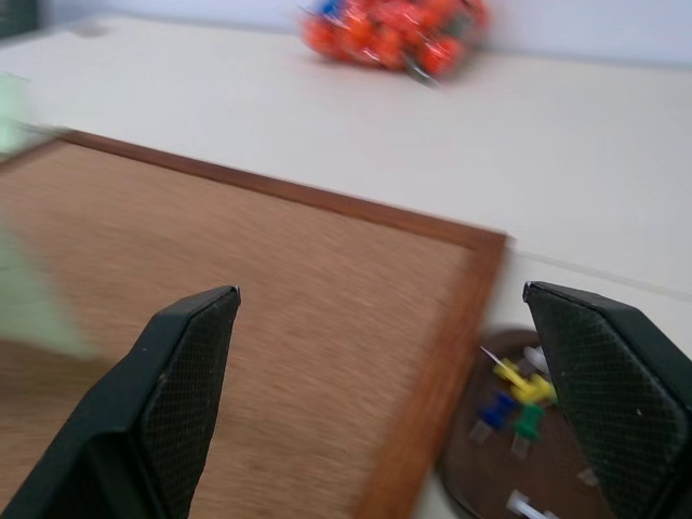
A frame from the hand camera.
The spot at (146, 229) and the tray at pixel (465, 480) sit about 20.9 centimeters from each other.
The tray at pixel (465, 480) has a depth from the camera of 13.9 centimeters.
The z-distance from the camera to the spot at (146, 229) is 24.8 centimeters.
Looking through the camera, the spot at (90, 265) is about 22.6 centimeters away.
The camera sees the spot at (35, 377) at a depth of 17.5 centimeters.
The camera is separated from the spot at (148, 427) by 5.8 centimeters.
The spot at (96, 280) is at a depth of 21.7 centimeters.
